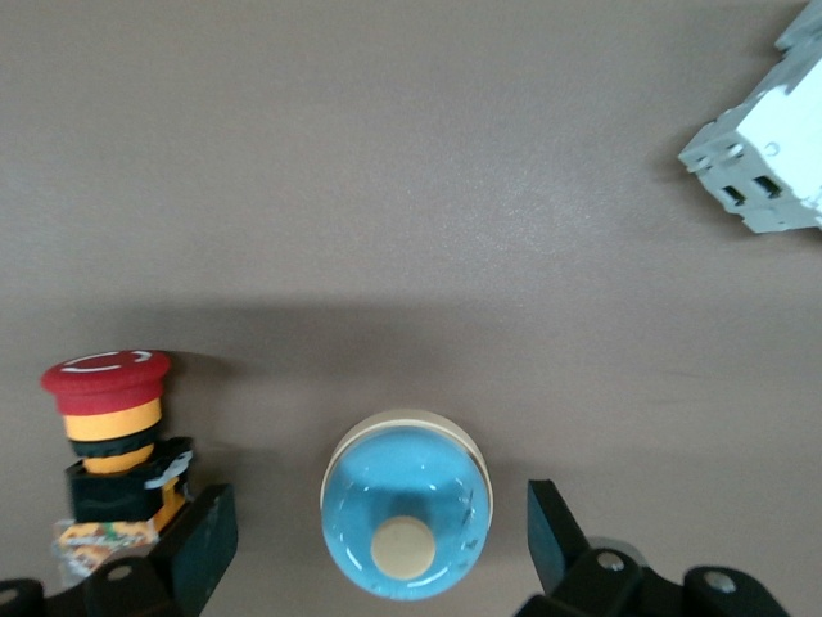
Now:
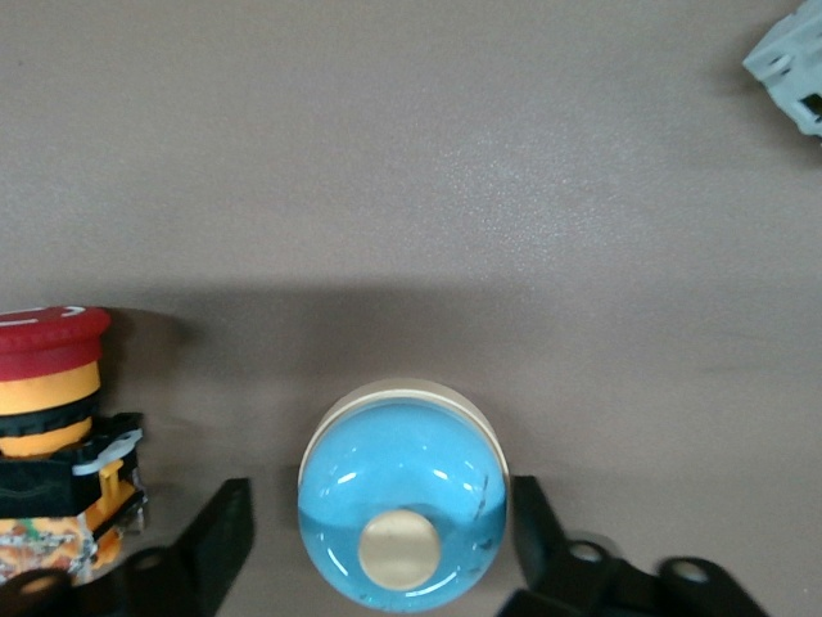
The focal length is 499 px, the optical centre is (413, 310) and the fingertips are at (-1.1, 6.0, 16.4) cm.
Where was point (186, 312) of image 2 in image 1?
[230, 353]
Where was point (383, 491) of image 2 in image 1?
[390, 502]
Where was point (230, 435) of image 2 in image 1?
[264, 455]
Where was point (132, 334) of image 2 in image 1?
[186, 372]
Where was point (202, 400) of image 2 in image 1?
[241, 426]
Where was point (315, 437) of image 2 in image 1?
[334, 458]
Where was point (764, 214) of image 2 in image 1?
[699, 275]
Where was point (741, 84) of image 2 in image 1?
[678, 173]
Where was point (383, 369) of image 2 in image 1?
[389, 401]
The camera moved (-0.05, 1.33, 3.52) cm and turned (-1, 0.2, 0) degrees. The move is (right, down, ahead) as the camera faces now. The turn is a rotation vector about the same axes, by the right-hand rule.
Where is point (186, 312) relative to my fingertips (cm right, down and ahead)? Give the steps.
Same point in image 1: (230, 353)
Lens distortion: small
Corrected for the turn = (230, 353) rotated by (1, -0.2, 0) degrees = (228, 344)
Disparity in x = 228 - 186 = 42 px
Pixels from centre = 228 - 413 = -185 px
Depth = (focal length · move right - pixels from centre · move ahead) / disparity = (499 · (-0.05) - (-185) · 3.52) / 42 = (-24.95 - (-651.2)) / 42 = 626.25 / 42 = 14.9 cm
Right of the camera = (x - centre x) · depth / focal length = (186 - 413) · 14.9 / 499 = -6.8 cm
Down from the camera = (y - centre y) · depth / focal length = (312 - 310) · 14.9 / 499 = 0.1 cm
Offset = (right, down, depth) - fingertips = (-6.8, 0.1, 14.9) - (-1.1, 6.0, 16.4) = (-5.7, -5.9, -1.5) cm
Between the fingers? no
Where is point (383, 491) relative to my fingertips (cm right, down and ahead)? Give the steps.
Same point in image 1: (390, 502)
Lens distortion: small
Corrected for the turn = (390, 502) rotated by (1, -0.2, 0) degrees = (388, 492)
Disparity in x = 388 - 383 = 5 px, too small to triangulate
Depth by eye ≈ 12.3 cm
Right of the camera = (x - centre x) · depth / focal length = (383 - 413) · 12.3 / 499 = -0.7 cm
Down from the camera = (y - centre y) · depth / focal length = (491 - 310) · 12.3 / 499 = 4.5 cm
Offset = (right, down, depth) - fingertips = (-0.7, 4.5, 12.3) - (-1.1, 6.0, 16.4) = (0.4, -1.5, -4.1) cm
Between the fingers? no
